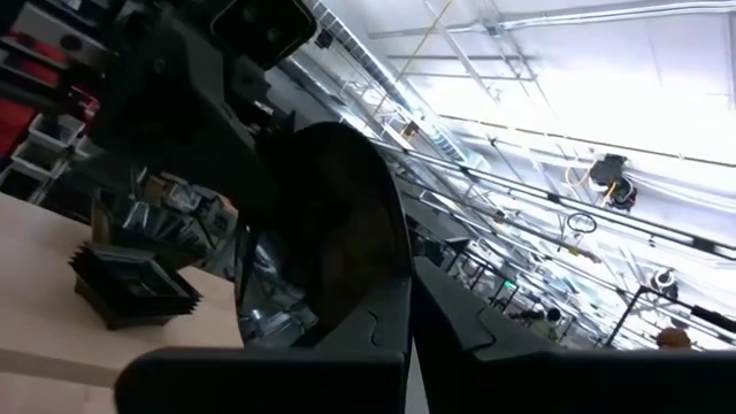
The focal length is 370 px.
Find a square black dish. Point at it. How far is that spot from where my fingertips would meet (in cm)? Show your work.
Where the fingertips would meet: pixel (405, 272), depth ≈ 10.9 cm
Square black dish: pixel (136, 292), depth ≈ 23.3 cm
Forward = object depth − fingertip depth = 23.3 − 10.9 = 12.4 cm
Right of the fingertips ≈ -15.8 cm
Down from the fingertips ≈ 3.4 cm
Straight-line distance = √(forward² + right² + down²) = √(12.4² + (-15.8)² + 3.4²) = 20.4 cm
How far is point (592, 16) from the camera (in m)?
2.394
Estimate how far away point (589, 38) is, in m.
2.610
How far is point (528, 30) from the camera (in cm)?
287.7
